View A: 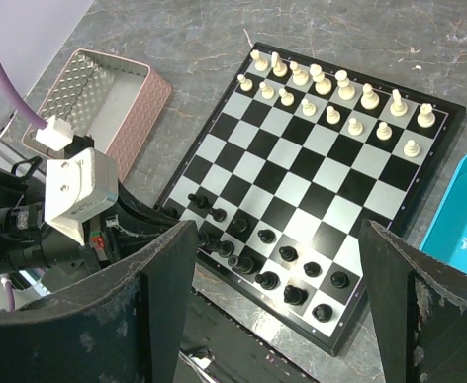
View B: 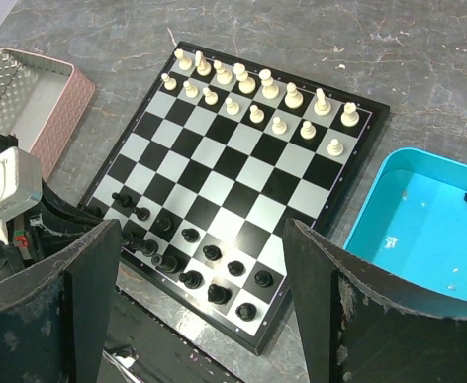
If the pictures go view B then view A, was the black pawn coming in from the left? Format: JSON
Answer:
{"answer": "yes"}
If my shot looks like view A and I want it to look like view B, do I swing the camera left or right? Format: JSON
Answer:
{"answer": "right"}
